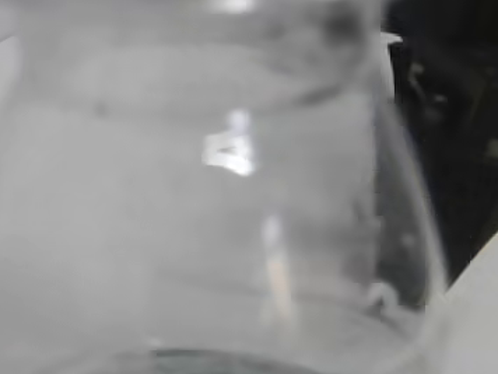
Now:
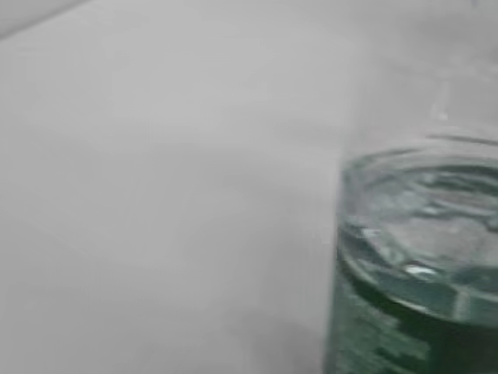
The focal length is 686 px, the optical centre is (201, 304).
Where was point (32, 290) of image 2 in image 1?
out of view
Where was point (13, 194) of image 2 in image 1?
out of view
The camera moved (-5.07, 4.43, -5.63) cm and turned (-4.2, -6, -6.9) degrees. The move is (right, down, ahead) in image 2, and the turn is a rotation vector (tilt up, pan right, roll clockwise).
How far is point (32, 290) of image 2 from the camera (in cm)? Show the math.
Match in image 1: out of view, so can't triangulate
Depth ≈ 27.6 cm
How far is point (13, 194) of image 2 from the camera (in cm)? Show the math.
Match in image 1: out of view, so can't triangulate
Depth ≈ 32.8 cm
